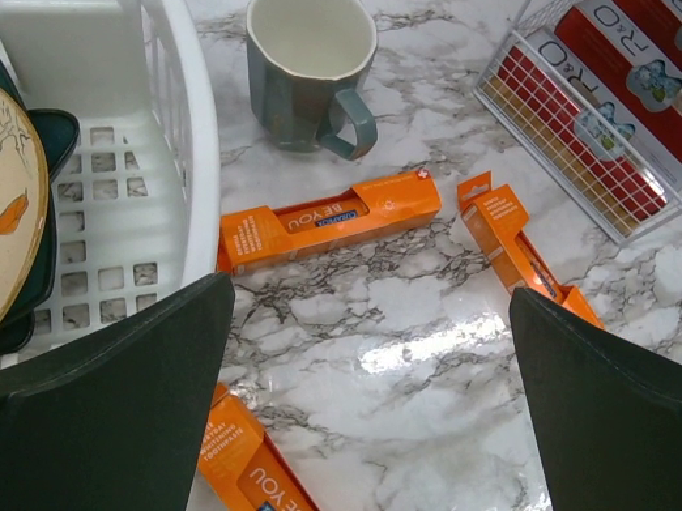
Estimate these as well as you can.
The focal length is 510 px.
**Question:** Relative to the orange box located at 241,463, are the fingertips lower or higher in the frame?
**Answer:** higher

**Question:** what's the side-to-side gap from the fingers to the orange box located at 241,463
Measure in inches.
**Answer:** left: 3.1 in

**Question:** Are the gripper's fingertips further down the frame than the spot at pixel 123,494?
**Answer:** no

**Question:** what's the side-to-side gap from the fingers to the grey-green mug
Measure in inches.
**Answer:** left: 1.7 in

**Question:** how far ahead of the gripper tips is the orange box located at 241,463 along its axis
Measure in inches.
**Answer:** around 0.2 in

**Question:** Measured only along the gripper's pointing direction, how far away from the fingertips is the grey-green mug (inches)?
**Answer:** around 9.3 in

